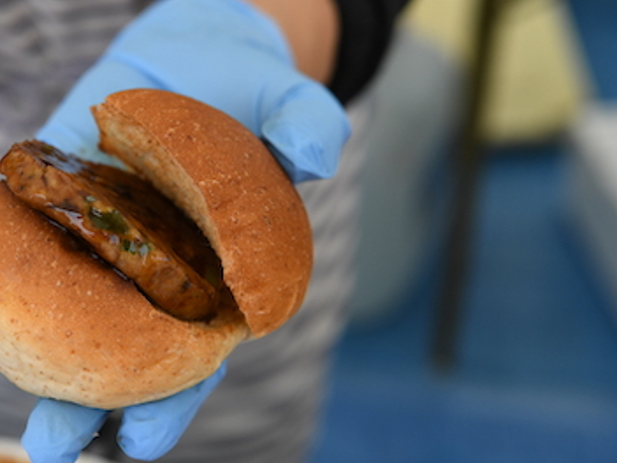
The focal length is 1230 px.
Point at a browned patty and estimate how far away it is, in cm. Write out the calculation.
Pixel: (120, 224)
Opposite edges: (13, 146), (217, 294)
Size in pixels = √((217 - 13)² + (294 - 146)²) = 252 px
Physical size ≈ 7.6 cm
Depth = focal length · physical size / size in pixels = 1230 · 7.6 / 252 = 37.1 cm
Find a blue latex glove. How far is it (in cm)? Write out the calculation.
Pixel: (194, 69)
Opposite edges: (25, 446), (261, 16)
Size in pixels = √((261 - 25)² + (446 - 16)²) = 491 px
Physical size ≈ 17.2 cm
Depth = focal length · physical size / size in pixels = 1230 · 17.2 / 491 = 43.1 cm
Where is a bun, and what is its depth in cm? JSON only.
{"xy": [102, 308], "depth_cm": 37.2}
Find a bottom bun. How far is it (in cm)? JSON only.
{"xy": [71, 314], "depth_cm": 37.0}
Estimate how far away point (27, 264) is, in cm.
37.4
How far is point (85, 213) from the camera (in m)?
0.367
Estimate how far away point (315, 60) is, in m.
0.488
